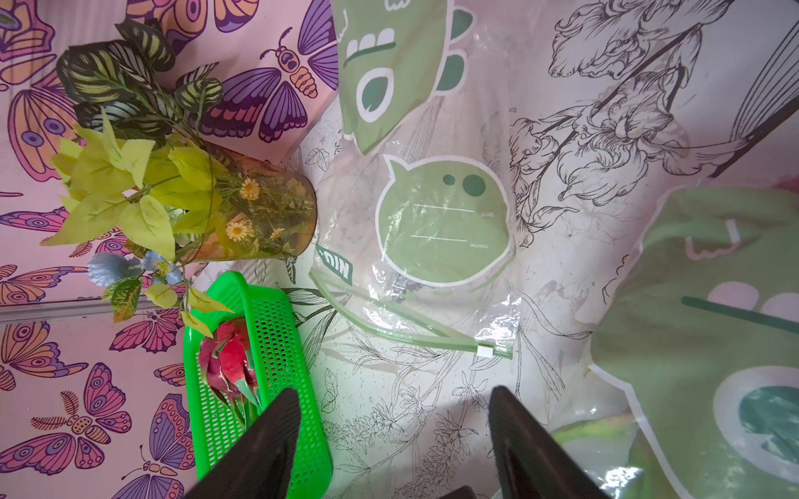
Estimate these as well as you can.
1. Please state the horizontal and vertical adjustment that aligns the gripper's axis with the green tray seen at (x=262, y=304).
213 mm left, 193 mm down
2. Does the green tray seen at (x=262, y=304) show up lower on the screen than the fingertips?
no
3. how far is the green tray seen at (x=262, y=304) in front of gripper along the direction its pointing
300 mm
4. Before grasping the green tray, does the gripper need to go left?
yes
